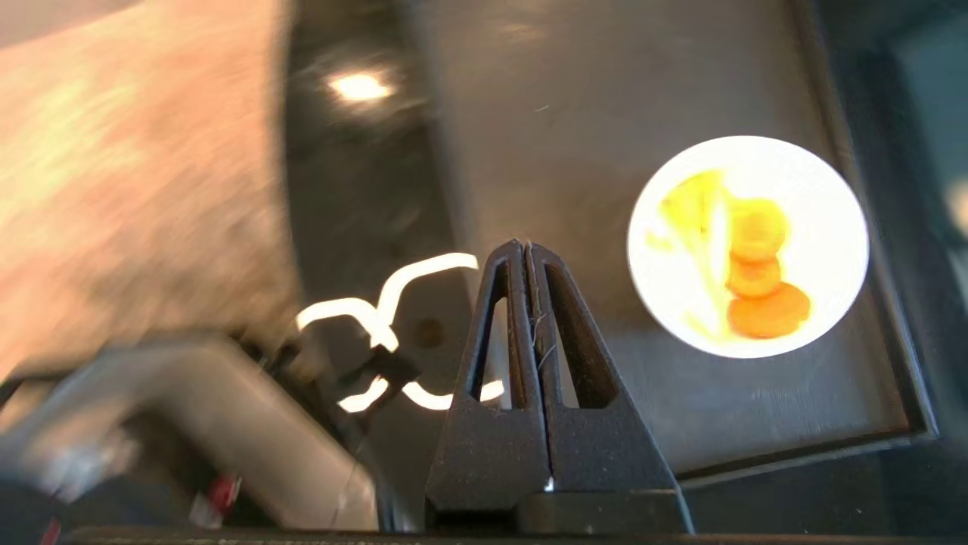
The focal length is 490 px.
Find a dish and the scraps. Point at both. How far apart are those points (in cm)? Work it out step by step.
Dish: pixel (824, 190), depth ≈ 26.5 cm
Scraps: pixel (755, 288), depth ≈ 28.7 cm
Offset across the image ≈ 6.0 cm
Depth offset = 28.7 - 26.5 = 2.2 cm
Total distance = √(offset across the image² + depth offset²) = √(6.0² + 2.2²) = 6.4 cm
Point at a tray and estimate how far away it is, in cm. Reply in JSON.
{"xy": [606, 67], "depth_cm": 31.8}
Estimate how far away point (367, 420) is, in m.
0.325
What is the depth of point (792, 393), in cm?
29.6
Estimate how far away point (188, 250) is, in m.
1.003
